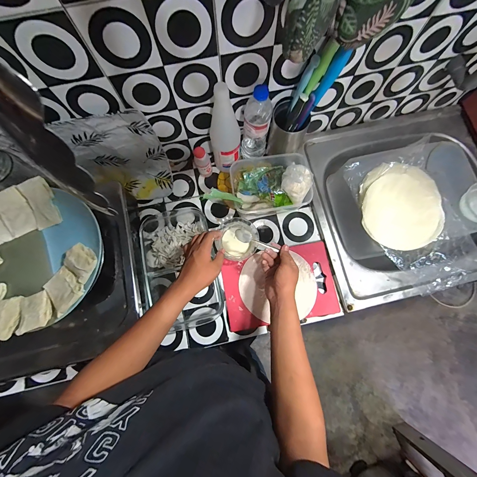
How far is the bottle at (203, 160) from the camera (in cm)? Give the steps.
Edge pixels: (198, 146), (206, 177)
Physical size ~ 8.6 cm
Size in the image = sqrt((206 - 198)**2 + (177 - 146)**2) = 32 px
Focal length ~ 230 px
Depth = focal length * physical size / size in the image = 230 * 8.6 / 32 = 61.8 cm
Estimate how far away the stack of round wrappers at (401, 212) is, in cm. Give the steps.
Edge pixels: (401, 163), (401, 251)
Physical size ~ 22.2 cm
Size in the image = 251 - 163 = 88 px
Depth = focal length * physical size / size in the image = 230 * 22.2 / 88 = 58.0 cm
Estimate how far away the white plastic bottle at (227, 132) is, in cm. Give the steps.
Edge pixels: (224, 82), (224, 172)
Physical size ~ 21.4 cm
Size in the image = 172 - 82 = 90 px
Depth = focal length * physical size / size in the image = 230 * 21.4 / 90 = 54.7 cm
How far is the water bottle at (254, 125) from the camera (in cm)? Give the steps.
Edge pixels: (259, 84), (254, 157)
Physical size ~ 18.0 cm
Size in the image = sqrt((259 - 254)**2 + (157 - 84)**2) = 73 px
Depth = focal length * physical size / size in the image = 230 * 18.0 / 73 = 56.7 cm
